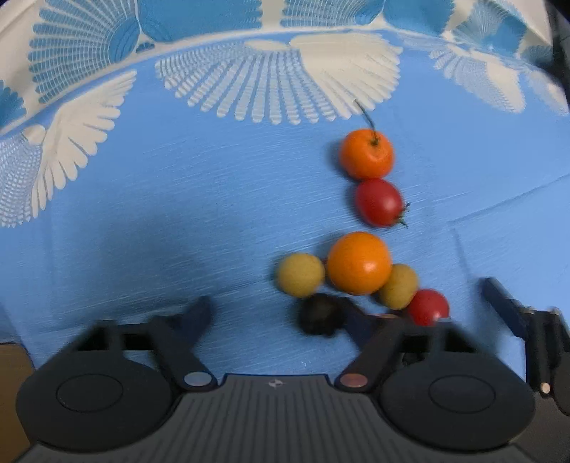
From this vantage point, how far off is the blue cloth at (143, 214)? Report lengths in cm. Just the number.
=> 17.0
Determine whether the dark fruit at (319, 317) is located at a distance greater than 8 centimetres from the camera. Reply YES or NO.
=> YES.
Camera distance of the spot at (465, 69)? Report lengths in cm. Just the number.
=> 23.5
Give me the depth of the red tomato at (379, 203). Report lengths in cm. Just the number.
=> 15.5
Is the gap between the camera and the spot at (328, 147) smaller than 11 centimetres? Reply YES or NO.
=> NO.
